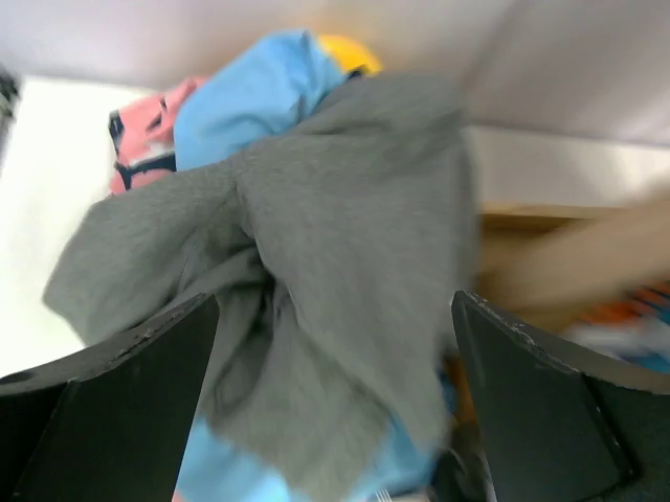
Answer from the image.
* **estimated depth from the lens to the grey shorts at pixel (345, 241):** 11.0 inches
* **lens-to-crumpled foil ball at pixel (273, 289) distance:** No crumpled foil ball in view
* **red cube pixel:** Red cube not visible
